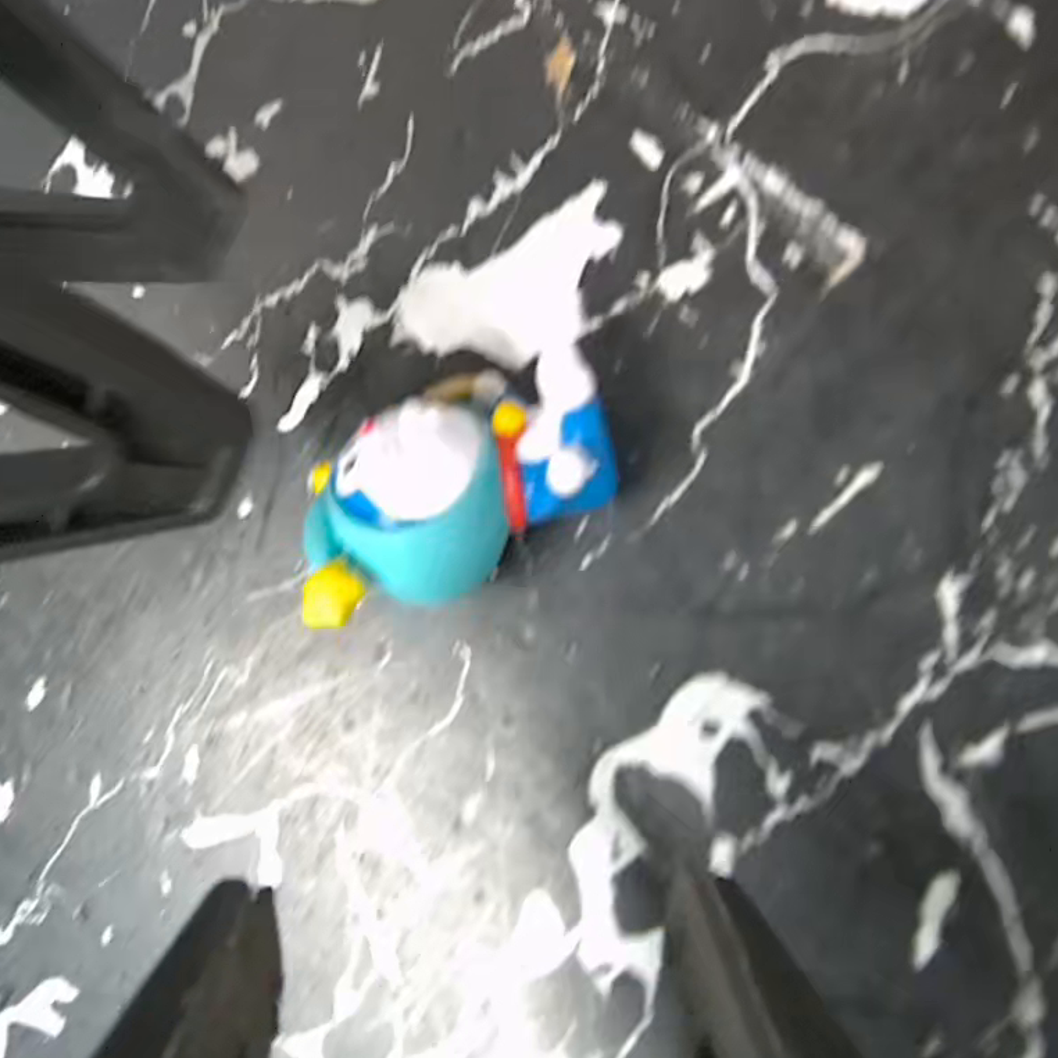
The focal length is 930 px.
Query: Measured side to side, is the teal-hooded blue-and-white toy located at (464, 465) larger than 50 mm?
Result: No.
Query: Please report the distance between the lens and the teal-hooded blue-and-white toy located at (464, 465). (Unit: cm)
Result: 13.5 cm.
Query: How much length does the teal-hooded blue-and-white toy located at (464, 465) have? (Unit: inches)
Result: 2.1 in.
